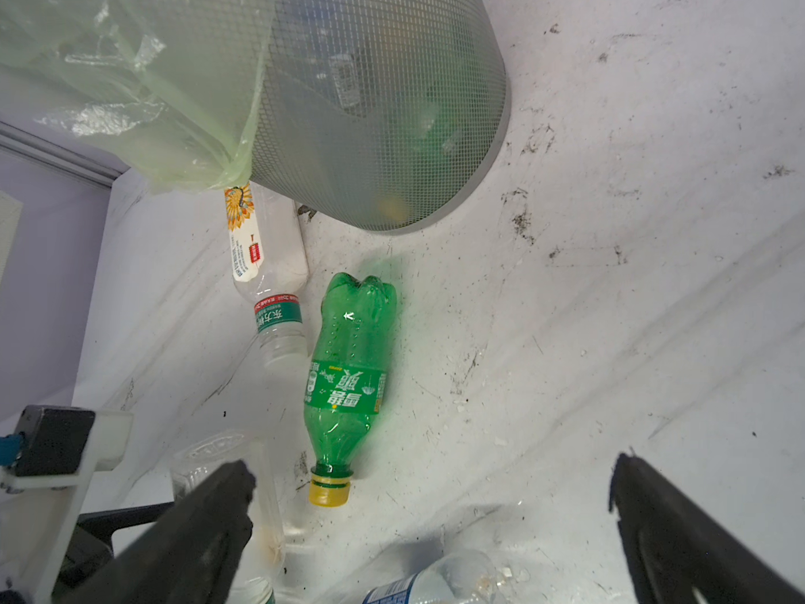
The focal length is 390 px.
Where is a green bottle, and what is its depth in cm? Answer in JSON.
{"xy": [351, 359], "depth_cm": 29.2}
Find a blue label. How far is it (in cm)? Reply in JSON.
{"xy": [397, 593], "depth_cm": 23.8}
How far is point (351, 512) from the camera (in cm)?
31.8
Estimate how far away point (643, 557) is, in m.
0.082
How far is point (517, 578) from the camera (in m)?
0.247
